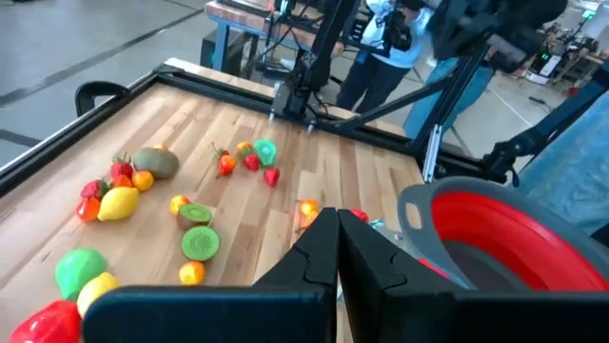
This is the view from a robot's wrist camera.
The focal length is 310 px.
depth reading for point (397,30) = 65.3 inches.
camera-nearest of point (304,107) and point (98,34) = Point (304,107).
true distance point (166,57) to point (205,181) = 115.2 inches.
